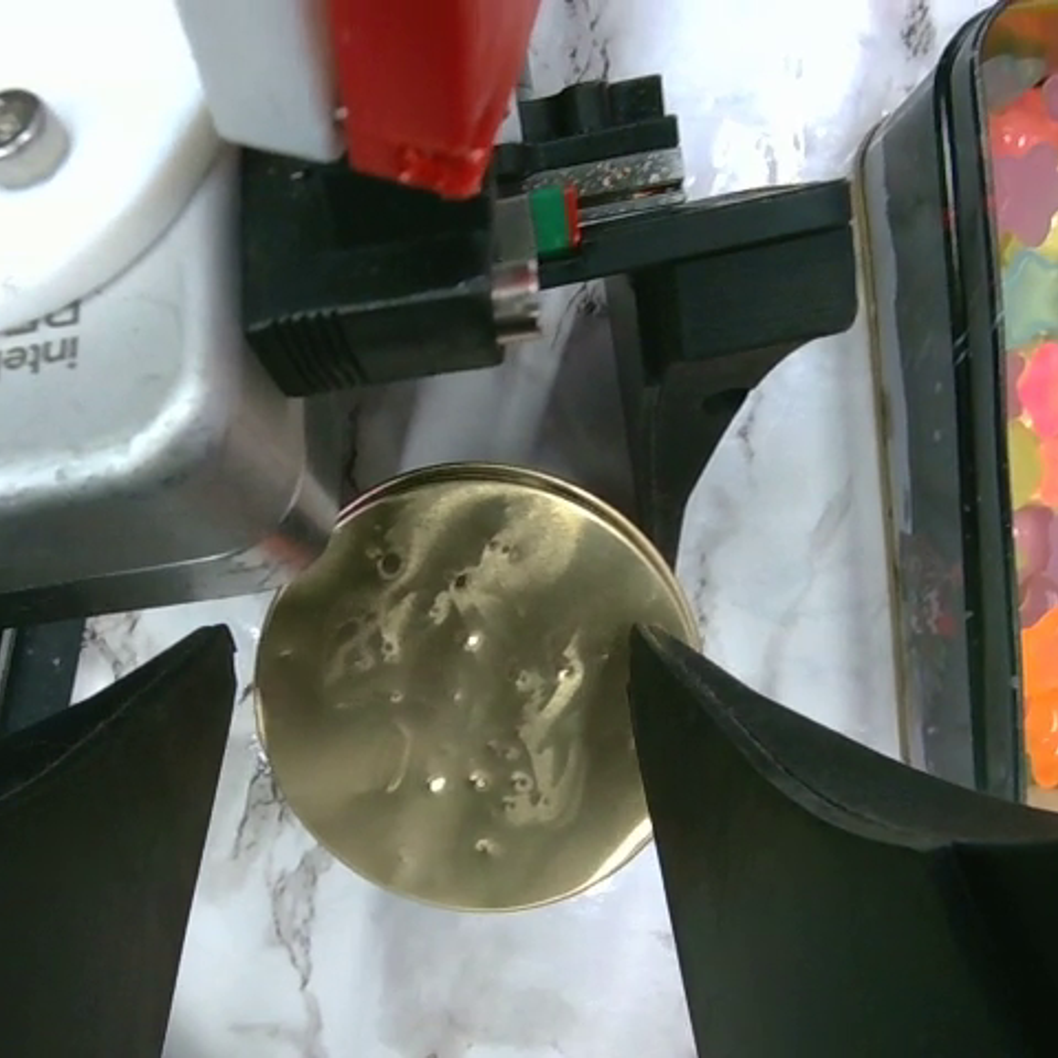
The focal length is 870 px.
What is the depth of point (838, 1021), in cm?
7.1
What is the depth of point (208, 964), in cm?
24.1
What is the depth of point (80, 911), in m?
0.091
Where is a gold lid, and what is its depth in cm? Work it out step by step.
Pixel: (446, 660)
Edge pixels: (416, 897), (519, 471)
Size in pixels = sqrt((519 - 416)^2 + (897 - 471)^2) = 438 px
True size: about 8.1 cm
Depth = focal length * true size / size in pixels = 870 * 8.1 / 438 = 16.1 cm
